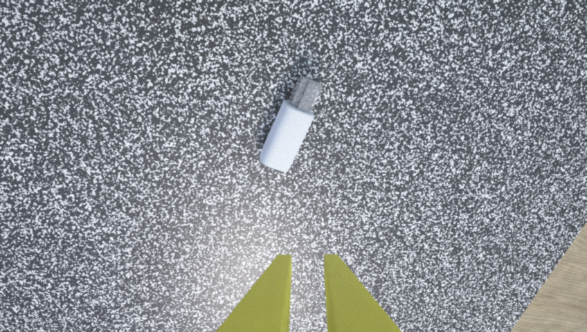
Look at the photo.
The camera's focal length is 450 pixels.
Q1. Quick one: the spot at (8, 63) or the spot at (581, 31), which is farther out from the camera? Answer in a sentence.
A1. In this photo, of the spot at (581, 31) and the spot at (8, 63), the more distant one is the spot at (581, 31).

Q2. Tell me the distance from the viewpoint to the spot at (3, 279). Answer in a sentence.
A2. Along the camera's viewing axis, the spot at (3, 279) is 254 mm out.

Q3. Camera-to-spot at (284, 283) range? Answer in a sentence.
A3. The spot at (284, 283) appears at a camera distance of 96 mm.

Q4. Please compare the spot at (386, 214) and the plug at (291, 125) and say which is nearer to the camera. Answer in a sentence.
A4. Of the plug at (291, 125) and the spot at (386, 214), the one nearer the lens is the plug at (291, 125).

Q5. What depth would a depth sensor at the camera report for the spot at (365, 137)? Answer in a sentence.
A5. The camera is separated from the spot at (365, 137) by 255 mm.

